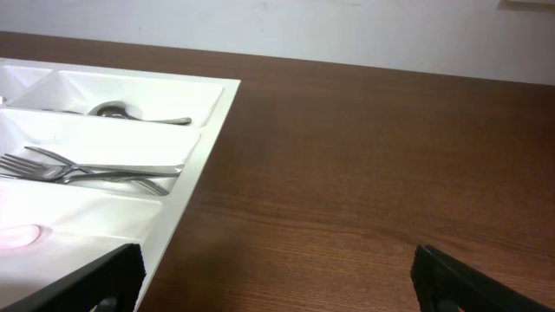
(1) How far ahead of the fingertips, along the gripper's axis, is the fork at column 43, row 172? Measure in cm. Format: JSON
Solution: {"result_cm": 19.9}
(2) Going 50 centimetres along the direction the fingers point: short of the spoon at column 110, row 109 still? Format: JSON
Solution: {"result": false}
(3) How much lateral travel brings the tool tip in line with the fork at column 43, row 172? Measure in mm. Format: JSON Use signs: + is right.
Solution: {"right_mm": -258}
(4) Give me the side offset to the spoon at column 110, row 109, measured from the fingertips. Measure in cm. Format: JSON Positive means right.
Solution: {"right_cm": -23.3}
